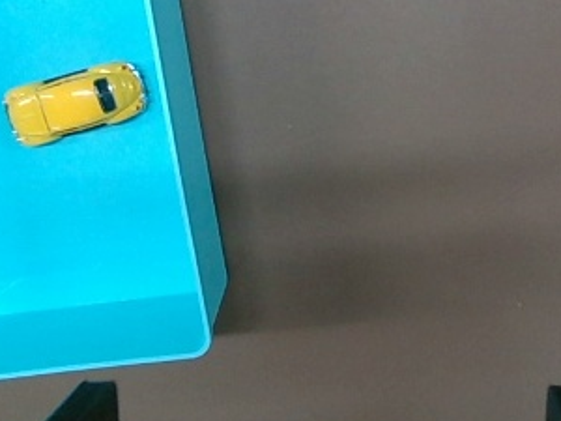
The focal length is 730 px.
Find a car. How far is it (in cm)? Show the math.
Location: (75, 103)
Edges: (9, 122), (143, 84)
Span in the image = sqrt((143 - 9)**2 + (122 - 84)**2) = 139 px
Physical span ~ 10.2 cm
Distance from the camera = focal length * physical span / span in the image = 730 * 10.2 / 139 = 53.6 cm
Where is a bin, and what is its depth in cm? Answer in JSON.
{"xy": [199, 210], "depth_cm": 53.1}
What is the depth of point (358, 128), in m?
0.578
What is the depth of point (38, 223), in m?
0.593
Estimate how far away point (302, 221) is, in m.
0.592
